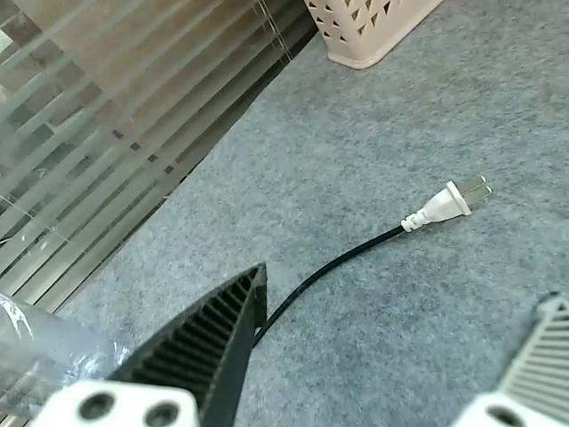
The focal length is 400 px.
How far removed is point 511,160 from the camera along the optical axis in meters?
0.242

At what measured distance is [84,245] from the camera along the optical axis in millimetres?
420

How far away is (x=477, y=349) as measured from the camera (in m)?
0.193

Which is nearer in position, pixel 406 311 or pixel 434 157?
pixel 406 311

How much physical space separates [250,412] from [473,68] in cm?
28.5

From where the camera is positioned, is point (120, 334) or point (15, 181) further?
point (15, 181)

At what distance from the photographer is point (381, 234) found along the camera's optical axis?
25.1cm

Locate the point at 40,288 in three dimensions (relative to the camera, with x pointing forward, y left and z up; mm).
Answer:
(407, 246, -75)

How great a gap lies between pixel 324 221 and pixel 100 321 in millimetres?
211

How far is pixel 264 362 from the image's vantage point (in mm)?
245

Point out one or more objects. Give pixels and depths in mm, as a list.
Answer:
- white basket (364, 27): 344 mm

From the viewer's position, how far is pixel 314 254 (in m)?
0.273

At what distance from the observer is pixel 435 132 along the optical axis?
0.932 feet

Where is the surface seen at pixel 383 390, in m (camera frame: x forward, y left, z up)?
(0.202, -0.050, -0.089)

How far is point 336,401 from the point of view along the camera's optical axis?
21.1 cm

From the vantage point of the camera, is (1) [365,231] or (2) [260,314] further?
(1) [365,231]

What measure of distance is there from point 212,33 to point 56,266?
288 millimetres

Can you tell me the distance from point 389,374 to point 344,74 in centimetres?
27.5
